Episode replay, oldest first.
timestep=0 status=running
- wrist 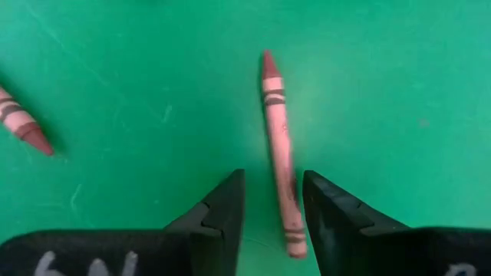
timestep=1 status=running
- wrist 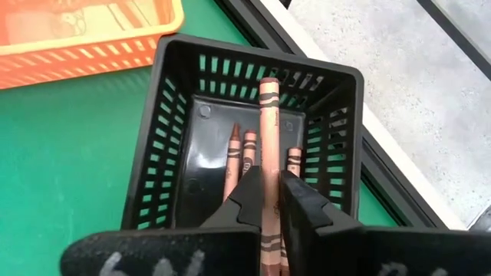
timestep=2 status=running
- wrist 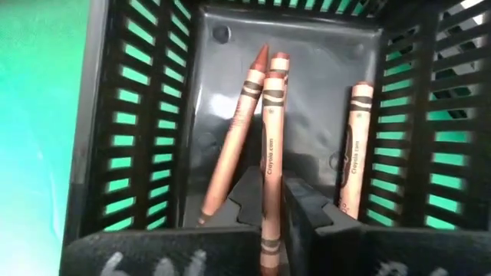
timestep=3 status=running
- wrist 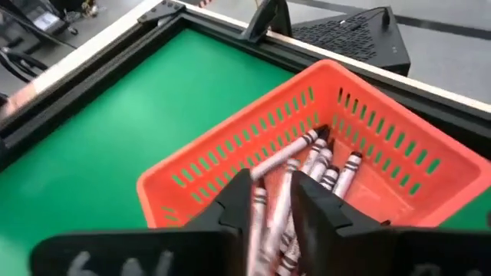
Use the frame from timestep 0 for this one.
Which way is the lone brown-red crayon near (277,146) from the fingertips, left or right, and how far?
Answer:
That's 0.3 centimetres right.
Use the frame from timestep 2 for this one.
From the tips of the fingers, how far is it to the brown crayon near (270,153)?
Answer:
Something like 1.7 centimetres.
